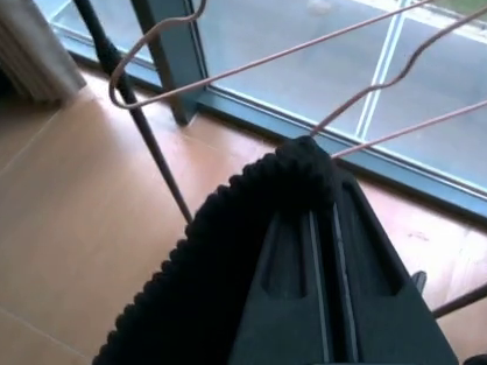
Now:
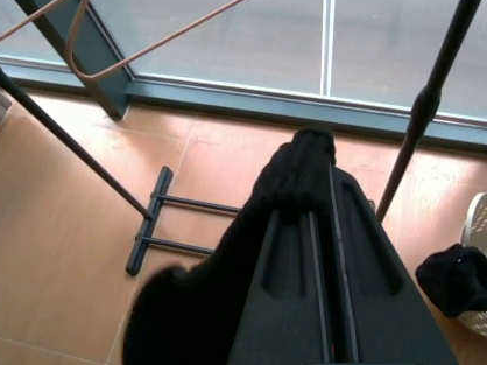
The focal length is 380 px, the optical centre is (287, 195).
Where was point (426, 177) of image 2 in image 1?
[484, 262]
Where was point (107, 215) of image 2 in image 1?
[154, 220]
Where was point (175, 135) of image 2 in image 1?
[236, 155]
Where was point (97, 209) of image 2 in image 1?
[144, 211]
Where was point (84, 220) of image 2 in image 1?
[129, 220]
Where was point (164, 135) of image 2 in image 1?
[225, 152]
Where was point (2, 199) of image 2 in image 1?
[54, 178]
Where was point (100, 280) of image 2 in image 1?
[133, 286]
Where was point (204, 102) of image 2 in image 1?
[274, 130]
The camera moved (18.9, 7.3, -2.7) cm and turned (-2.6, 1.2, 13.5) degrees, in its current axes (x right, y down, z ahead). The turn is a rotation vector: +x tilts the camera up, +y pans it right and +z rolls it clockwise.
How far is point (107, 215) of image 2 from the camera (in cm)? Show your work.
In image 1: (154, 220)
Lens distortion: small
Without the rotation = (154, 220) rotated by (2.6, -1.2, -13.5) degrees = (153, 234)
Shift in x = 153 - 107 = 46 px
Pixels from centre = 153 - 287 = -134 px
Depth = (focal length · move right - pixels from centre · move ahead) / shift = (380 · 18.9 - (-134) · (-2.7)) / 46 = (7182 - 361.8) / 46 = 6820.2 / 46 = 148.3 cm
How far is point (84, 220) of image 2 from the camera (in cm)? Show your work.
In image 1: (129, 220)
Lens distortion: small
Without the rotation = (129, 220) rotated by (2.6, -1.2, -13.5) degrees = (129, 240)
Shift in x = 129 - 84 = 45 px
Pixels from centre = 129 - 287 = -158 px
Depth = (focal length · move right - pixels from centre · move ahead) / shift = (380 · 18.9 - (-158) · (-2.7)) / 45 = (7182 - 426.6) / 45 = 6755.4 / 45 = 150.1 cm
